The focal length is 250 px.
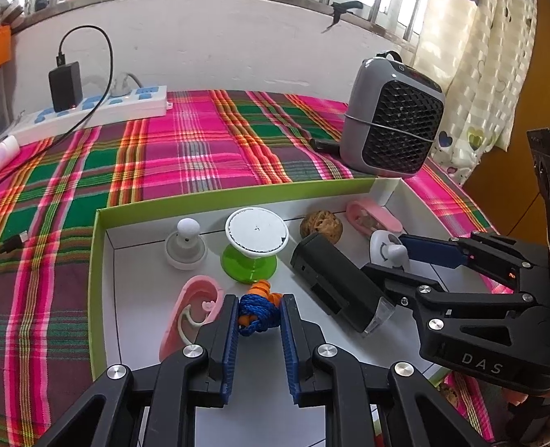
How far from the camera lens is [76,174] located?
0.595 feet

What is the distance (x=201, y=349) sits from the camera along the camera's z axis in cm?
7.4

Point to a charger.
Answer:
(65, 84)

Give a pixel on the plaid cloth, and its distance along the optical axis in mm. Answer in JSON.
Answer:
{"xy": [185, 152], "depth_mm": 230}

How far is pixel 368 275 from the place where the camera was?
0.475 feet

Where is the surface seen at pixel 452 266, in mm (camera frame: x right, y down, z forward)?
(127, 28, 146)

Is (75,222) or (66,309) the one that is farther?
(75,222)

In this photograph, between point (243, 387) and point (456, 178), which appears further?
point (456, 178)

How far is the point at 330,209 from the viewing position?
7.77 inches

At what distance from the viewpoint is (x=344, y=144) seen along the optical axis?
0.25 metres

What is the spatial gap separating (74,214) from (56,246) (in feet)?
0.10

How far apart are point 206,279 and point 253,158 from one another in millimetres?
154

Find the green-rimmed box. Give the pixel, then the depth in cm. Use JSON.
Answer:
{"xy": [103, 287], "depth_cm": 10.1}

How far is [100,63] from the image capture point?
315 millimetres

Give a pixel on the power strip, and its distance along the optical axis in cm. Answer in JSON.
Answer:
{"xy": [98, 115], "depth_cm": 24.6}

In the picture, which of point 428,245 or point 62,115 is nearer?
point 428,245

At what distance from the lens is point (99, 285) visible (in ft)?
0.32

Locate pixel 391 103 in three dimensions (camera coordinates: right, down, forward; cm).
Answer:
(11.5, -11.8, 20.8)

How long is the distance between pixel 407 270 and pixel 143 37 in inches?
20.68

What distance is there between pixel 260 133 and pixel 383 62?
0.17 metres

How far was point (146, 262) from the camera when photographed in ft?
0.45
